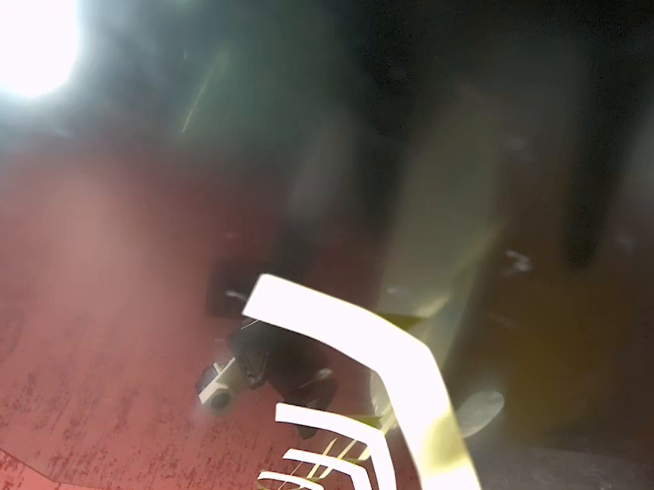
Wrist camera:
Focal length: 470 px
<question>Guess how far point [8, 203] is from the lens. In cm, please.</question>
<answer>9.8 cm</answer>
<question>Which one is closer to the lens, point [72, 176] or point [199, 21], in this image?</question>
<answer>Point [199, 21]</answer>
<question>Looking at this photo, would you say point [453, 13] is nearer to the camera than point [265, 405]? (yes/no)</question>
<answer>Yes</answer>
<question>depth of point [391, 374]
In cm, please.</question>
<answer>10.2 cm</answer>
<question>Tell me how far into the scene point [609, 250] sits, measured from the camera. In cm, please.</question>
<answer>6.2 cm</answer>
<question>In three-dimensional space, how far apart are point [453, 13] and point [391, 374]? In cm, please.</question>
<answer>7.4 cm</answer>
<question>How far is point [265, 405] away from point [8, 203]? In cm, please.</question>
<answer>9.7 cm</answer>
